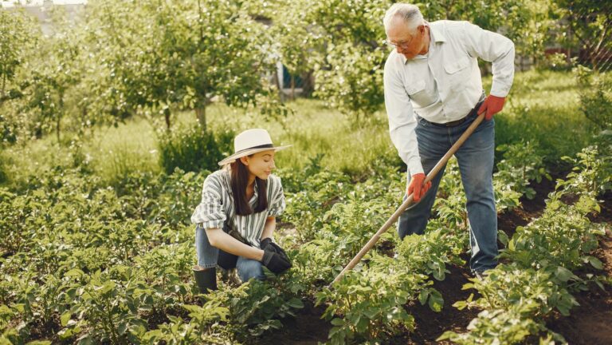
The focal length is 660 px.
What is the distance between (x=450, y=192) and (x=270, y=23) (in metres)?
10.9

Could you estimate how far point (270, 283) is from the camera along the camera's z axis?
3754 millimetres

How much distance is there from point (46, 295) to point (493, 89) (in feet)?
9.45

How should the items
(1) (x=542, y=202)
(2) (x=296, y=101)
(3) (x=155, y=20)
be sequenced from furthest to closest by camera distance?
(2) (x=296, y=101), (3) (x=155, y=20), (1) (x=542, y=202)

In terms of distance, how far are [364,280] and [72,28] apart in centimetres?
704

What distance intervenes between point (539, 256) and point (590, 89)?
13.9 ft

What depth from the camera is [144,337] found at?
10.4 ft

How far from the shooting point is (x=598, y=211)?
4.57 metres

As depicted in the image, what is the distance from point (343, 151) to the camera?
287 inches

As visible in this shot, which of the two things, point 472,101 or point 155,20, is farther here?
point 155,20

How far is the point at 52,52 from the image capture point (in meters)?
8.45

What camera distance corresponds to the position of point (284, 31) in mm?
8211

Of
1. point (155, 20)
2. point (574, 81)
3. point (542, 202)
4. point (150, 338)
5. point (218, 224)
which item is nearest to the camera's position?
point (150, 338)

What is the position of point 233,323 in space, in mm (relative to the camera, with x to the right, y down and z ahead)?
(-386, 809, 3547)

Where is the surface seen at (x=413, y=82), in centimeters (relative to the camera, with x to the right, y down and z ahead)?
(65, -54, 398)

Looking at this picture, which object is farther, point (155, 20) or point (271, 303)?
point (155, 20)

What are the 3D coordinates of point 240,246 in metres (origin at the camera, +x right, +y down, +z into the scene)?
(-0.37, 0.42, 3.77)

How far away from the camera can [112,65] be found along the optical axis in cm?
749

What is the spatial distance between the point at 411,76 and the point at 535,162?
6.75 feet

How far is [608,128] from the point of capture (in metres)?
5.95

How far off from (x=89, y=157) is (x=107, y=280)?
434 cm

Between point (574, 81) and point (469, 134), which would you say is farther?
point (574, 81)

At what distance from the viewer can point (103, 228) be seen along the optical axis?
4949 millimetres
